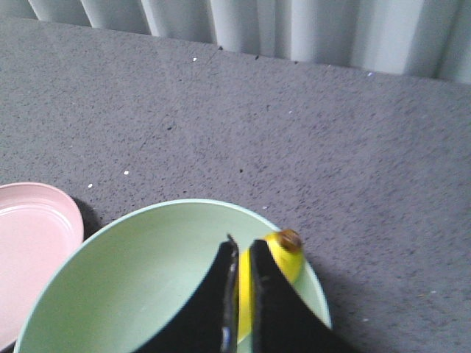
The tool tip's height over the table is 21.0 cm.
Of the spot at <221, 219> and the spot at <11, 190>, the spot at <11, 190> is lower.
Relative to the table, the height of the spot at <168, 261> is 4.2 cm.
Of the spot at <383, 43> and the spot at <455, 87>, the spot at <455, 87> is lower.
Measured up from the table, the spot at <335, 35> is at 3.4 cm.
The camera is 31.8 cm above the table.
